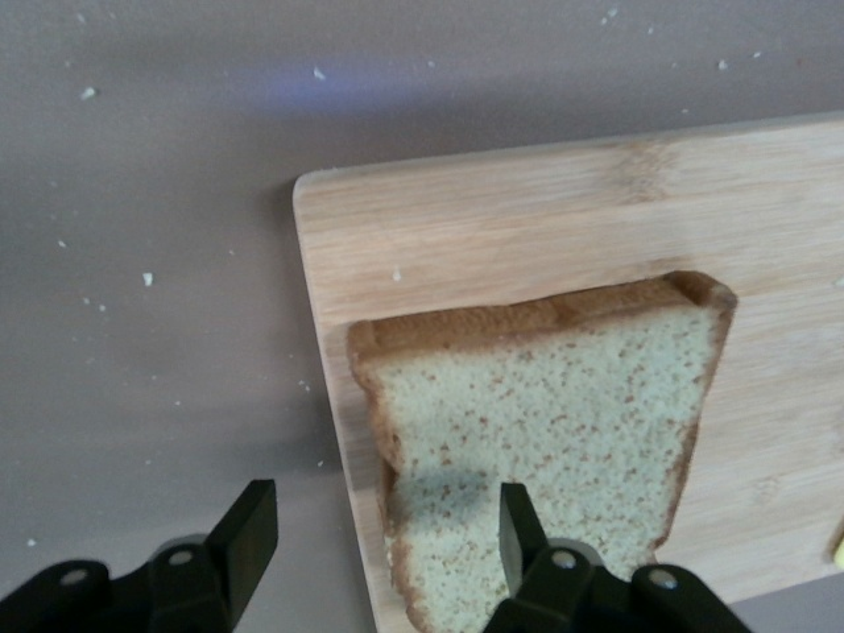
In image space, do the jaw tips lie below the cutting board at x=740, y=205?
Yes.

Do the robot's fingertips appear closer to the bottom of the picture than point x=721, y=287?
Yes.

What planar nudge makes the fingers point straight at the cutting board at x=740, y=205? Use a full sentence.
The alignment correction needed for the cutting board in the gripper frame is 10.9 centimeters right and 9.5 centimeters up.

